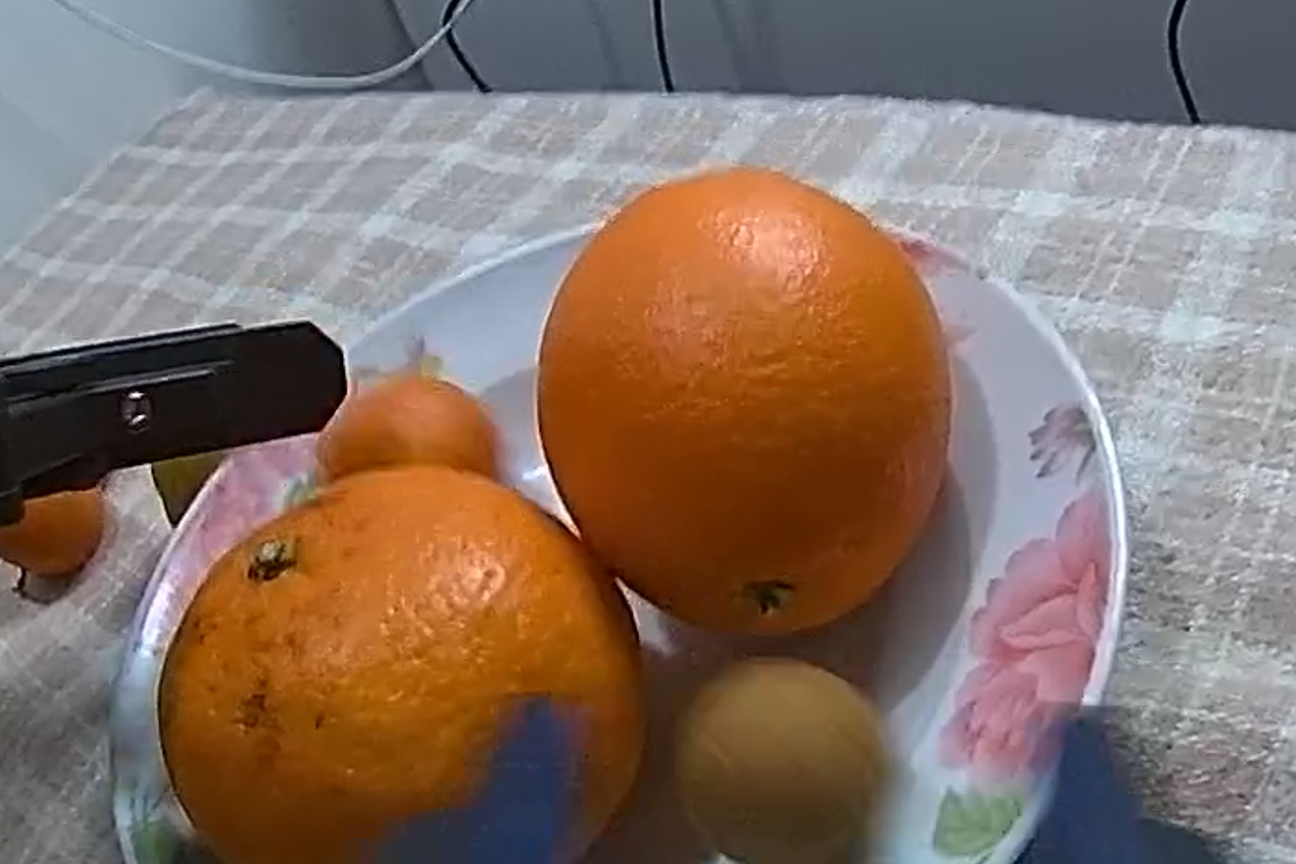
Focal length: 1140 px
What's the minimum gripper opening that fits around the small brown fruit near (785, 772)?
0.029 metres
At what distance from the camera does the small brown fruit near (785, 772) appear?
0.134 metres
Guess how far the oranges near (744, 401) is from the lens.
0.150 metres
